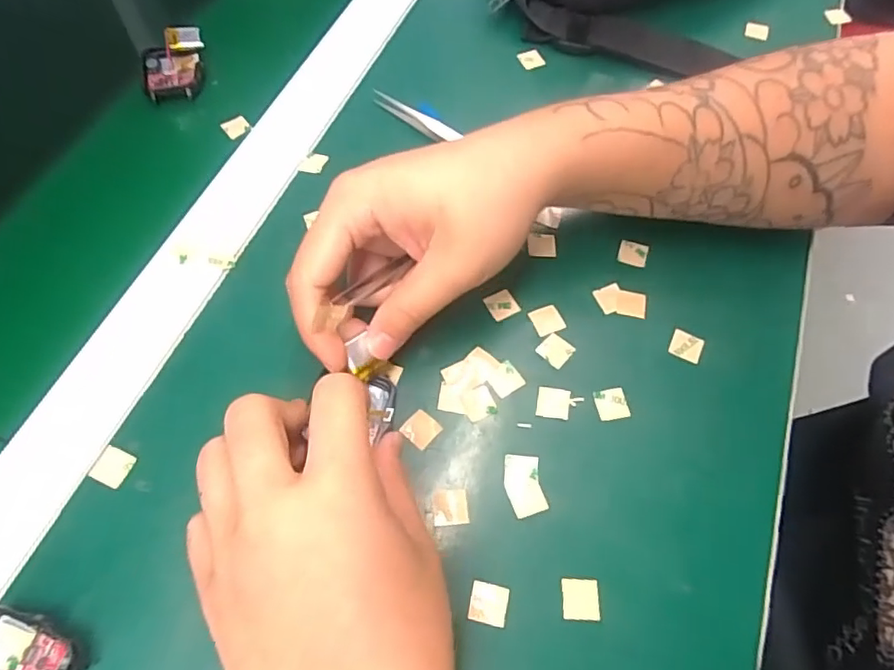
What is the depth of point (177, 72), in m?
0.38
